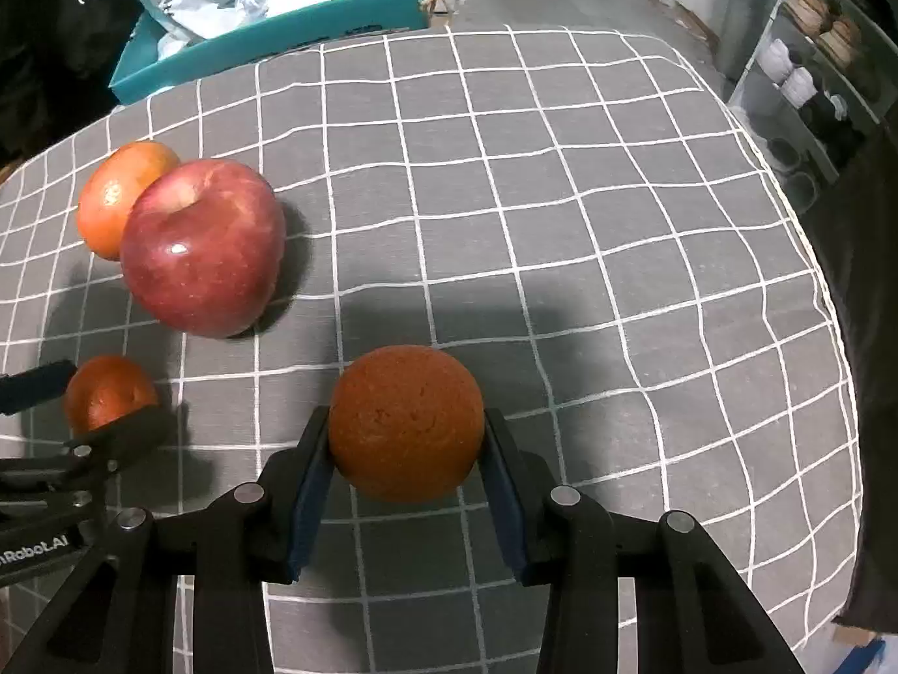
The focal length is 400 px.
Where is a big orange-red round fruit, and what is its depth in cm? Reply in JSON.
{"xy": [406, 416], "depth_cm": 9.4}
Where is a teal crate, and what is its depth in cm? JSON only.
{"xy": [395, 7], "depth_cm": 31.0}
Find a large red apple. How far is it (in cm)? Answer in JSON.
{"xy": [202, 239], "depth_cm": 12.1}
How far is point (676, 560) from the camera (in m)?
0.05
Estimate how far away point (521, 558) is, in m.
0.06
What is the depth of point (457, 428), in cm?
9.6
